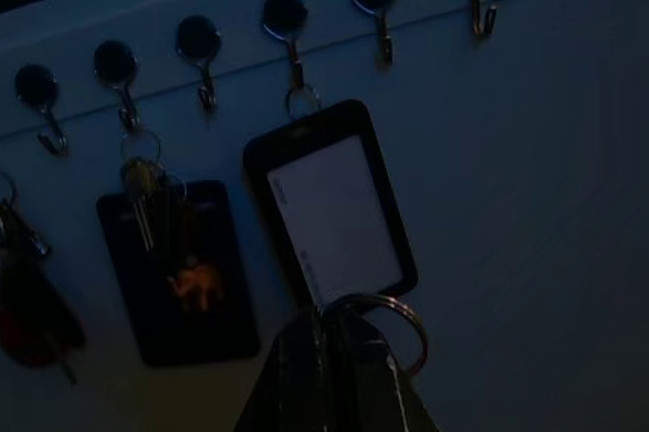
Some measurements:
the black-framed card holder real-world length - 8 centimeters
width across the black-framed card holder - 6 centimeters
the black tag depth from viewpoint - 27 centimeters
